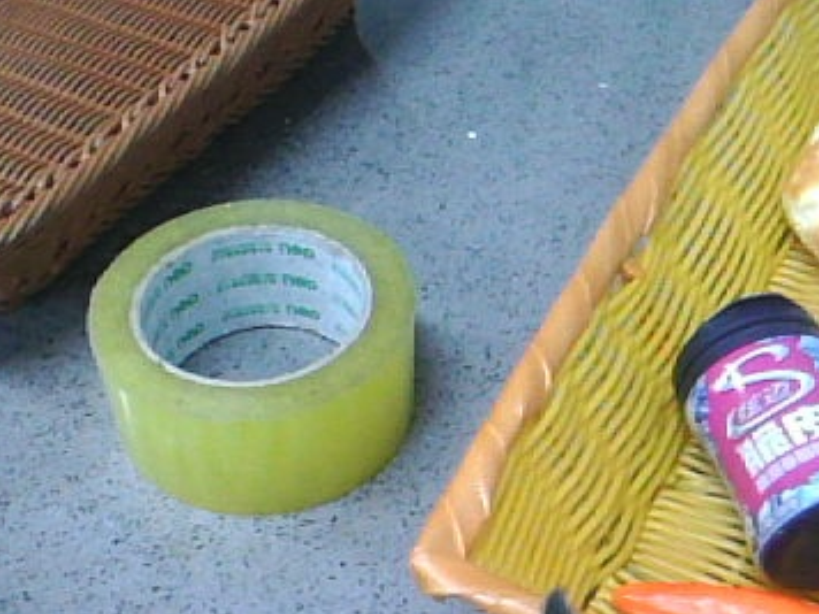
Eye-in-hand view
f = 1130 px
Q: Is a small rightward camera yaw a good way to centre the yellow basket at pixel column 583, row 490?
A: yes
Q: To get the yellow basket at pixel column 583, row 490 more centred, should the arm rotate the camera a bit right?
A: yes
